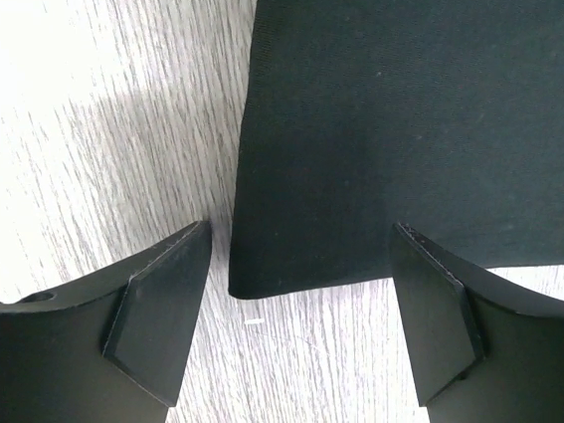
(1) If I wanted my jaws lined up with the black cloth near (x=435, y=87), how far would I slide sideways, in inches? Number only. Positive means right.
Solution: +2.2
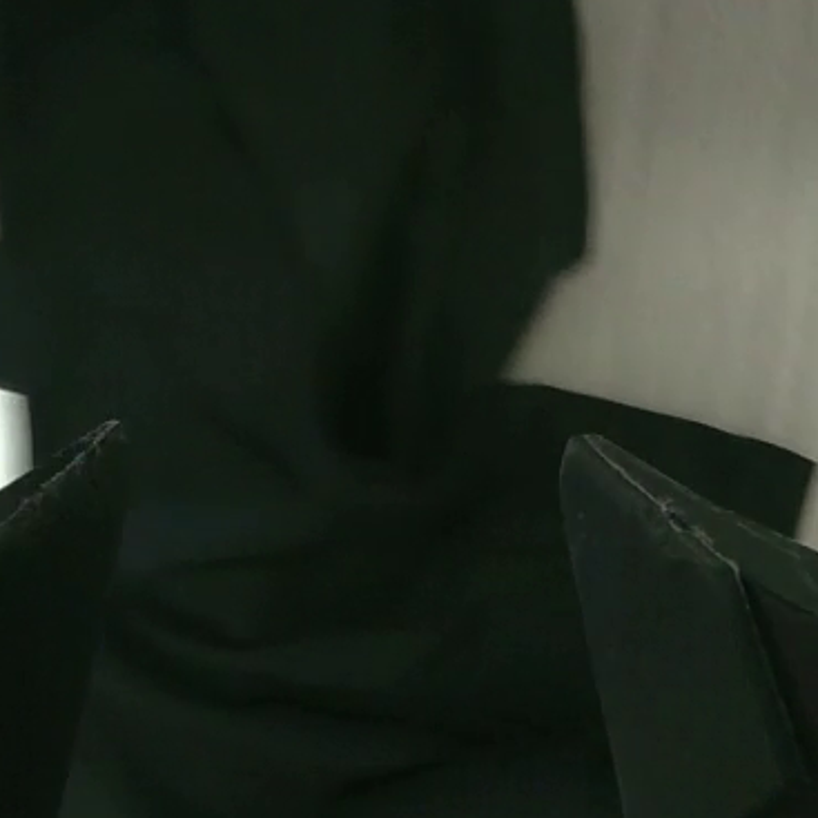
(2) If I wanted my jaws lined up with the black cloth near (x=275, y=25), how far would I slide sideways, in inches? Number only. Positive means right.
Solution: -1.2
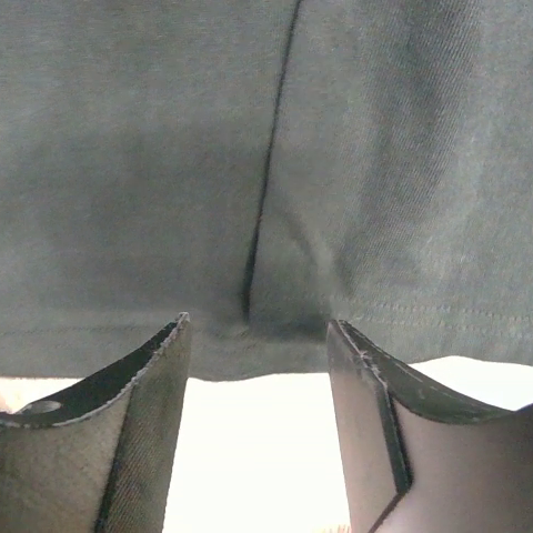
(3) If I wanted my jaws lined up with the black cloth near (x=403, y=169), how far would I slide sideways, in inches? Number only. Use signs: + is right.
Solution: +1.7
